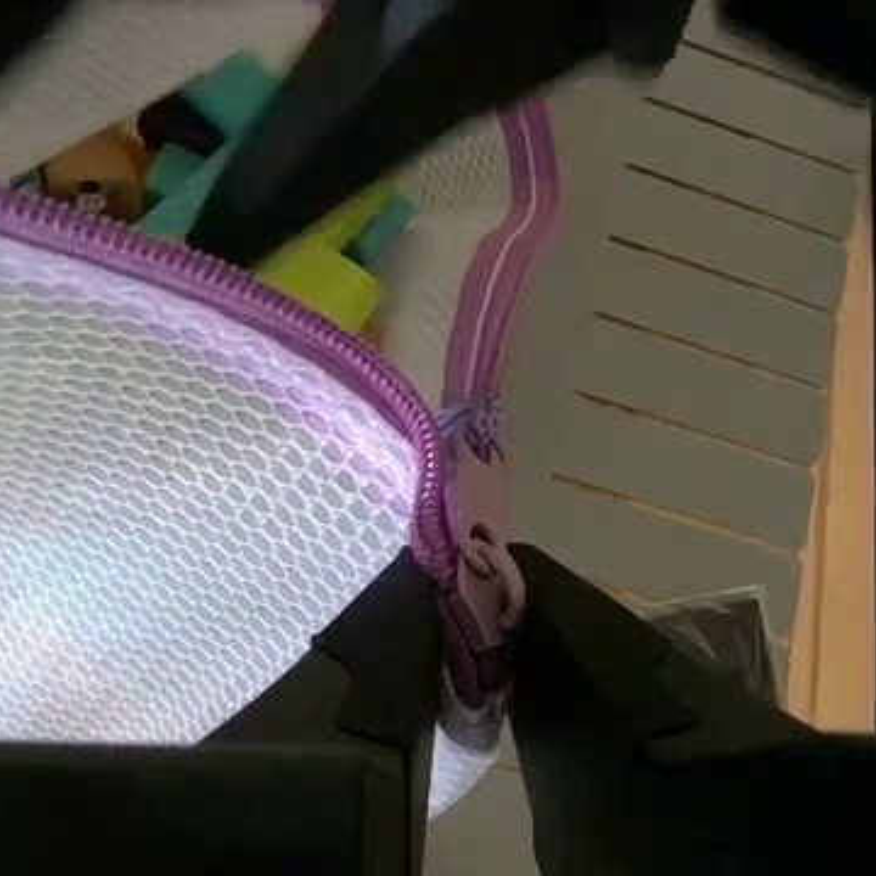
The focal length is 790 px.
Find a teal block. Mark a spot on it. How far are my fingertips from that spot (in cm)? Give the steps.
Where the fingertips would meet: pixel (459, 582), depth ≈ 11.0 cm
Teal block: pixel (388, 222), depth ≈ 26.1 cm
Forward = object depth − fingertip depth = 26.1 − 11.0 = 15.1 cm
Right of the fingertips ≈ -0.9 cm
Down from the fingertips ≈ -9.3 cm
Straight-line distance = √(forward² + right² + down²) = √(15.1² + (-0.9)² + (-9.3)²) = 17.8 cm
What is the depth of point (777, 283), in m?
0.317
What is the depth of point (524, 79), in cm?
12.5
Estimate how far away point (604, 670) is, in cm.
7.0
